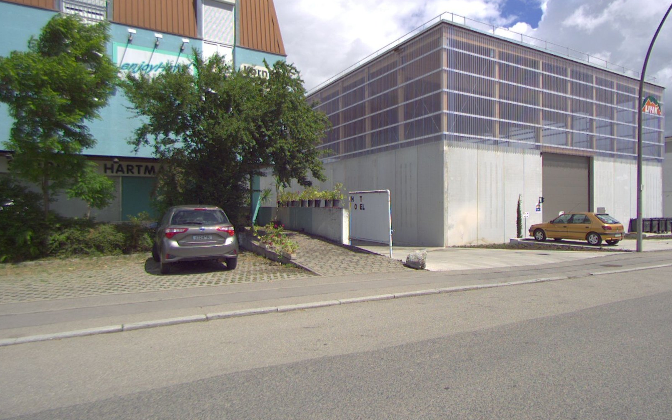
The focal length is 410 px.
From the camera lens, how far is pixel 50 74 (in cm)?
1105

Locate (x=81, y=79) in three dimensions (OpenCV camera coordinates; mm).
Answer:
(-6943, -3424, 11548)

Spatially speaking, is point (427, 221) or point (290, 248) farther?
point (427, 221)

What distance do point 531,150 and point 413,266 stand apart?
21238 millimetres

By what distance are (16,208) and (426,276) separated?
11429mm

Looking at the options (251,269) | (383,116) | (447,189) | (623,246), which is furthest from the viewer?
(383,116)

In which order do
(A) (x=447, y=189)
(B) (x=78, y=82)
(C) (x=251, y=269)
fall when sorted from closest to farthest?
(C) (x=251, y=269) → (B) (x=78, y=82) → (A) (x=447, y=189)

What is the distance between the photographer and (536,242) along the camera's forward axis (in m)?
18.4

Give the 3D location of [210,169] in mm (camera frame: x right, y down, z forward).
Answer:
(-4350, -1346, 14490)

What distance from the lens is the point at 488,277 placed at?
29.3 feet

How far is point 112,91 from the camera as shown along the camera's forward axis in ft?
51.9

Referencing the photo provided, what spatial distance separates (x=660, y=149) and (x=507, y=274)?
1861 inches

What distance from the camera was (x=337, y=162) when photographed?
34577 millimetres

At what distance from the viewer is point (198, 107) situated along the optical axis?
1322 centimetres

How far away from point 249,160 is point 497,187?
58.7 ft

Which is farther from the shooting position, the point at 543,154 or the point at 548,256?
the point at 543,154

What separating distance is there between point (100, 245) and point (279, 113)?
21.8 ft

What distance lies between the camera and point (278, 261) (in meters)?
10.8

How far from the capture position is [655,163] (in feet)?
117

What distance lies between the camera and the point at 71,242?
41.1 feet

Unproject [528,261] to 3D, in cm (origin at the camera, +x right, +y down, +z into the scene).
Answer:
(564, 146, 1172)

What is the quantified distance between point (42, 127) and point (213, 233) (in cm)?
656

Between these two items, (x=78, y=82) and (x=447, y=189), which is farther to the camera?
(x=447, y=189)
